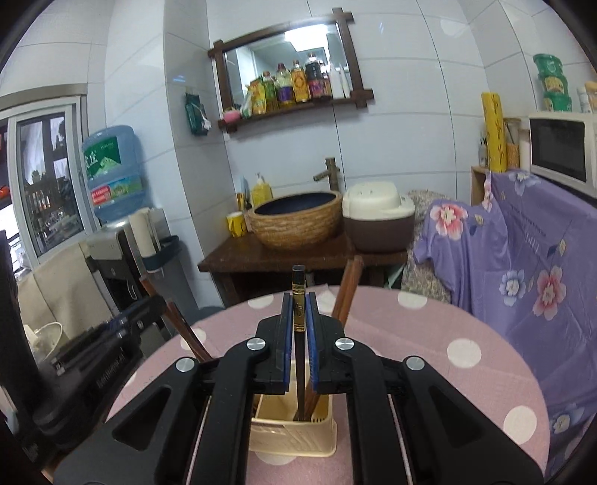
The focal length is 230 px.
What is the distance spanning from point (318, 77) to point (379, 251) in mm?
764

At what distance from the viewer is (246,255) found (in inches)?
34.64

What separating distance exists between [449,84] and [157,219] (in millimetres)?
1522

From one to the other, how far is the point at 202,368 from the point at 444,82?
1307 mm

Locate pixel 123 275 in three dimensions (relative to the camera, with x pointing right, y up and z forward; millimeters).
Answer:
(-709, -139, 722)

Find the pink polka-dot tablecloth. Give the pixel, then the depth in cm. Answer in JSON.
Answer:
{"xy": [429, 336], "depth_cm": 35.4}

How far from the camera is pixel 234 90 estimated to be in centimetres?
100.2

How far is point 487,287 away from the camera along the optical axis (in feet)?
1.844

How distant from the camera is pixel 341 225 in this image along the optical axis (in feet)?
3.018

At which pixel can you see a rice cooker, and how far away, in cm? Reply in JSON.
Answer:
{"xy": [377, 216], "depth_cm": 62.0}

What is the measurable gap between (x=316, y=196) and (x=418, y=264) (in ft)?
1.747

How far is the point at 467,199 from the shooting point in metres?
0.958

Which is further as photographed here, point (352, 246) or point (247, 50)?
point (247, 50)

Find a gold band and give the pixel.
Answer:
(299,299)

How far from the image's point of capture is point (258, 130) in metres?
1.058

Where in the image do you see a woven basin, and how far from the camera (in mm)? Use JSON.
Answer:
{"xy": [295, 219], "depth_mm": 750}

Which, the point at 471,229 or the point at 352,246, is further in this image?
the point at 352,246

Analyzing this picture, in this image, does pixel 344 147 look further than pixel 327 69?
Yes

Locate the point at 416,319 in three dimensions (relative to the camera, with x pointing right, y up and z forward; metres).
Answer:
(0.240, -0.160, 0.404)

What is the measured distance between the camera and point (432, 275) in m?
0.649

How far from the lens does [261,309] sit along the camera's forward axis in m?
0.542
